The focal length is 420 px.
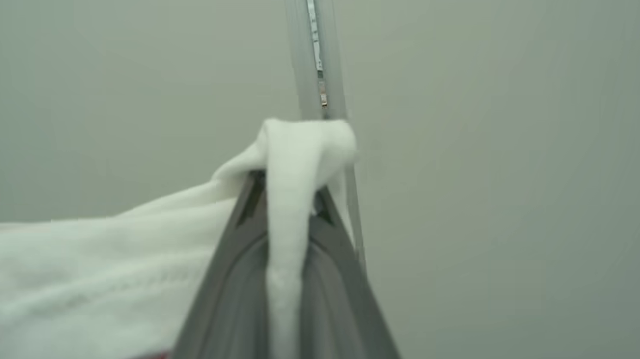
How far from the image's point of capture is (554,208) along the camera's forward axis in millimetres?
658

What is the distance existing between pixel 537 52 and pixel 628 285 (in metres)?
0.35

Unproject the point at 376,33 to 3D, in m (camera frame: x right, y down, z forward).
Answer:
(0.087, -0.228, 0.650)

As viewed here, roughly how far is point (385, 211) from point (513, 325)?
0.25 metres

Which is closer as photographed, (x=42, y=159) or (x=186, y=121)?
(x=186, y=121)

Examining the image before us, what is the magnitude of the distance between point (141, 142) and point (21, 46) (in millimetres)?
337

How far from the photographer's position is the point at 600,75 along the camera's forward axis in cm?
61.0

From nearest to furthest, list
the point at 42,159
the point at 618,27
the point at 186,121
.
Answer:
the point at 618,27 → the point at 186,121 → the point at 42,159

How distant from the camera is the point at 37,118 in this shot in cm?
79.1

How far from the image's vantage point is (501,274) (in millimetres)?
691

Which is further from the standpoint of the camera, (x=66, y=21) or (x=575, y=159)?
(x=66, y=21)

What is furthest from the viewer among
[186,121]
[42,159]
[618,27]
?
[42,159]

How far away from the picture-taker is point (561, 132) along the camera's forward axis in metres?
0.64

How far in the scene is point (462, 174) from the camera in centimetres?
67.3

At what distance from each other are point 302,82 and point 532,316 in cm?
49.7

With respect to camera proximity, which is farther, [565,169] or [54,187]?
[54,187]

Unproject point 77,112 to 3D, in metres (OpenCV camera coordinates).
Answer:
(-0.473, -0.129, 0.769)

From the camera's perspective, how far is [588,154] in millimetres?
634

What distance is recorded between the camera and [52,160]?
804 mm

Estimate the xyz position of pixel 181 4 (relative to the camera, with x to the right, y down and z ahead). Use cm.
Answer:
(-23.9, -30.3, 68.5)

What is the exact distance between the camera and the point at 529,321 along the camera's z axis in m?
0.70

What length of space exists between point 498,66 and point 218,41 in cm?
43.9

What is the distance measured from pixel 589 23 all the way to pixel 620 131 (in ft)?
0.51
